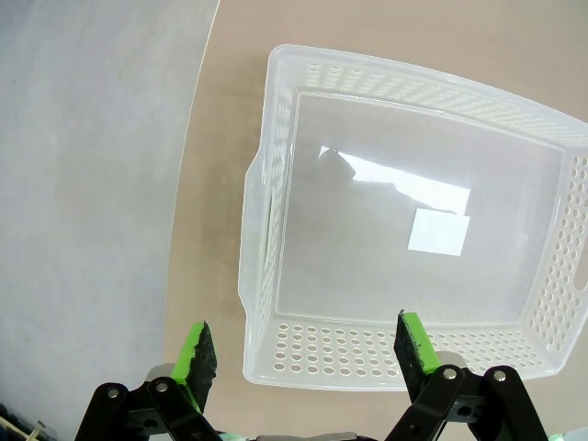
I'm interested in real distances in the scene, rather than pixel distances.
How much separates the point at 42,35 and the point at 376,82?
1534 mm

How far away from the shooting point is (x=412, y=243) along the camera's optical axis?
257mm

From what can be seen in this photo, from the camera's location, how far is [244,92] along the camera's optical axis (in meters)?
0.232

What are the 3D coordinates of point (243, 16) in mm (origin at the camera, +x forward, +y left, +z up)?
(216, 37, 157)

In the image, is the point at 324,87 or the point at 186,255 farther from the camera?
the point at 186,255

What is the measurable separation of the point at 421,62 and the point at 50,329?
6.077 ft

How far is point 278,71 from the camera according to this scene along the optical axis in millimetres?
160

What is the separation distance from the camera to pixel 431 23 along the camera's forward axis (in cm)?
21.0

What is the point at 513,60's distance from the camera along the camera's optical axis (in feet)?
0.699

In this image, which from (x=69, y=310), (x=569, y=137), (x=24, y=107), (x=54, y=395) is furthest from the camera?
(x=54, y=395)

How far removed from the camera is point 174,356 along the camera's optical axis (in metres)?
0.295

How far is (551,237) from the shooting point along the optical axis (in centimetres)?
25.3

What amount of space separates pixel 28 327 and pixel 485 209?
200.3cm

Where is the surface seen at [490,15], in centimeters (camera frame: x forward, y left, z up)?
(20.3, -16.5, 17.6)

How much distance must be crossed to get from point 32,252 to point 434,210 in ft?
5.382

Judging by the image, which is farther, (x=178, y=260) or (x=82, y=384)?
(x=82, y=384)

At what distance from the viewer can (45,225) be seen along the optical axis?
3.847 feet
